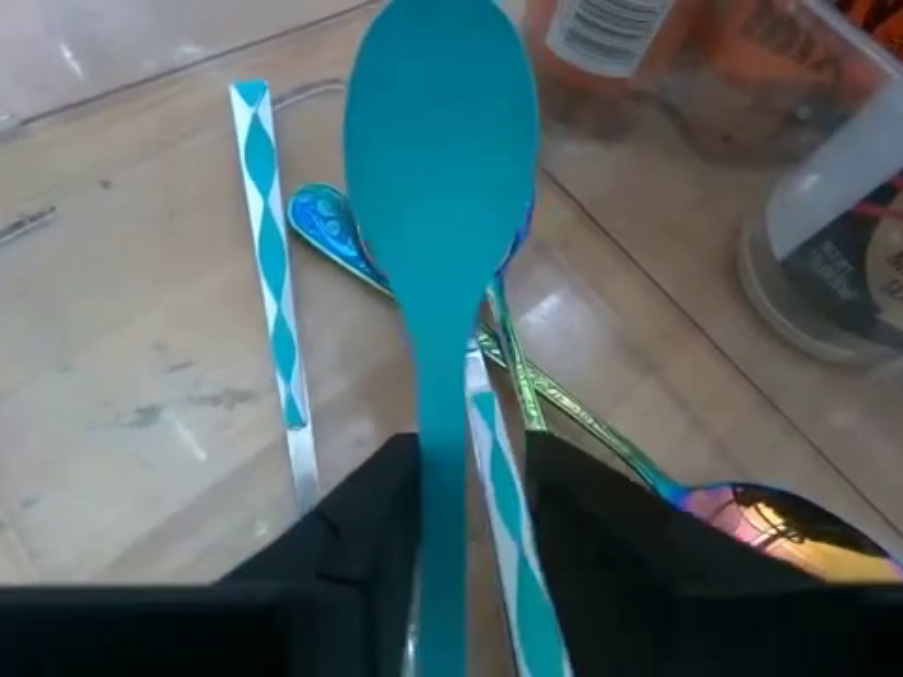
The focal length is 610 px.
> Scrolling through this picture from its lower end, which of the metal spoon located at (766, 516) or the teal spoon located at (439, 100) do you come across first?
The metal spoon
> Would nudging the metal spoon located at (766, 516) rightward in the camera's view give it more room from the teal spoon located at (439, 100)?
Yes
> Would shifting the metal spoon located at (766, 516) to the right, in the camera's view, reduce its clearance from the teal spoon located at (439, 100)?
No
